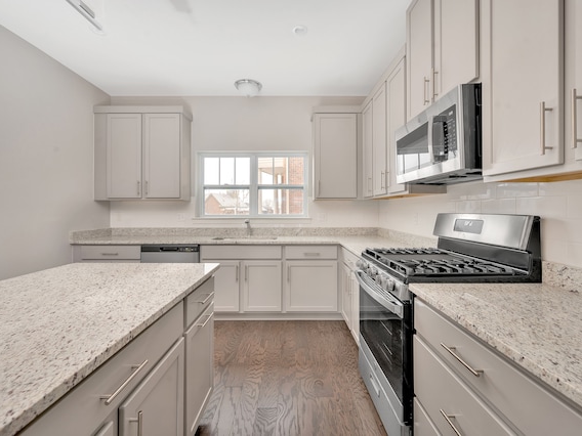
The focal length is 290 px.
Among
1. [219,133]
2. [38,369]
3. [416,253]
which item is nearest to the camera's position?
[38,369]

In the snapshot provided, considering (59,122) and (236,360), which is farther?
(59,122)

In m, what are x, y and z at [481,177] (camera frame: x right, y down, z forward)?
(1.14, -0.24, 1.75)

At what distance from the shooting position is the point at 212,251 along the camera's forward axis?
3.19 m

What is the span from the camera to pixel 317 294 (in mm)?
3201

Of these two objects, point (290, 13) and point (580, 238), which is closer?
point (580, 238)

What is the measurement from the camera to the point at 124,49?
269cm

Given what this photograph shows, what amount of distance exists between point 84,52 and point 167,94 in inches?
40.6

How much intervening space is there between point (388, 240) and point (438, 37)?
2.11 metres

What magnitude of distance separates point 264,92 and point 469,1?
262 centimetres

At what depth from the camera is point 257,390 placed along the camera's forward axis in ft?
6.61

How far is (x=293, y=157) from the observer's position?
3.89 m

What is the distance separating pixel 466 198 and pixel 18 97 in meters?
3.71

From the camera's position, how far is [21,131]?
99.9 inches

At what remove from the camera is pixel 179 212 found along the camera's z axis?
380 cm

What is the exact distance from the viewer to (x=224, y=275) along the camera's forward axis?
10.4ft

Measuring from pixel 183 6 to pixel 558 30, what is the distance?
2253 mm

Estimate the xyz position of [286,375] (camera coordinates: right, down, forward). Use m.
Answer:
(-0.04, 1.19, 2.19)

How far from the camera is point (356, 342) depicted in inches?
103

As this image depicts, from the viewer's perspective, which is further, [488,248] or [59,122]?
[59,122]

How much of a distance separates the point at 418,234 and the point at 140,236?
3305 millimetres

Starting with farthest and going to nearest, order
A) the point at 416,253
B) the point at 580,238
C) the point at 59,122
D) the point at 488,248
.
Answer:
the point at 59,122 → the point at 416,253 → the point at 488,248 → the point at 580,238

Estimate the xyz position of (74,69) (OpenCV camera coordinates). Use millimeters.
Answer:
(-2293, -1576, 3070)
